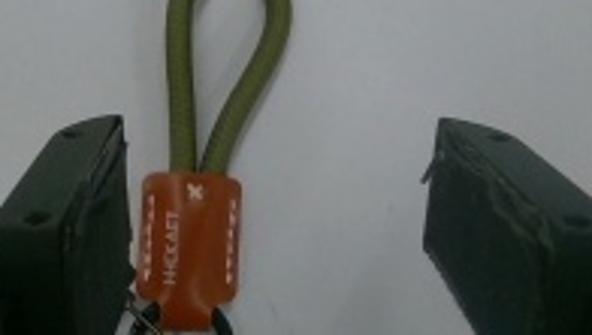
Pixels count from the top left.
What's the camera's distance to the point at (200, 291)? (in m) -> 0.164 m
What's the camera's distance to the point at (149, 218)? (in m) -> 0.164 m
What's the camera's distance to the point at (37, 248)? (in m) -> 0.074 m
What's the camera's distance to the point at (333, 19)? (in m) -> 0.191 m
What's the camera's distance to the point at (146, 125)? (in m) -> 0.178 m
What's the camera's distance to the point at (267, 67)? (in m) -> 0.181 m
